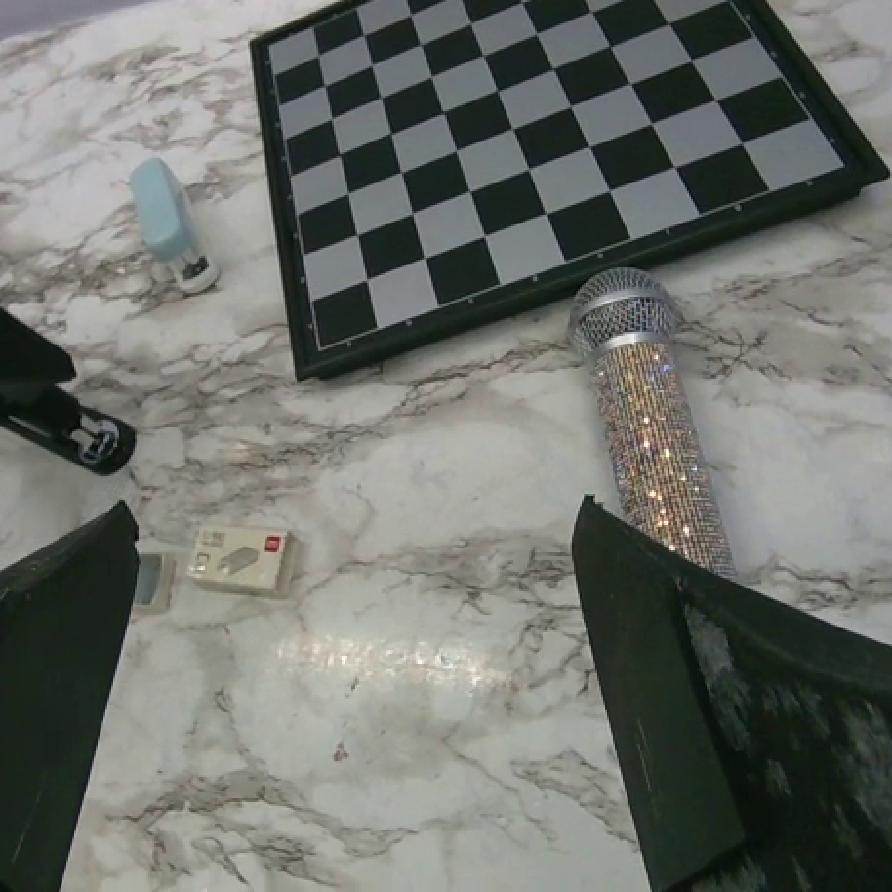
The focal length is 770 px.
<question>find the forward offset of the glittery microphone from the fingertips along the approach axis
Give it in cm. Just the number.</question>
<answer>18.3</answer>
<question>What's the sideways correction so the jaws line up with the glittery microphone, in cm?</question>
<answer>right by 11.8</answer>
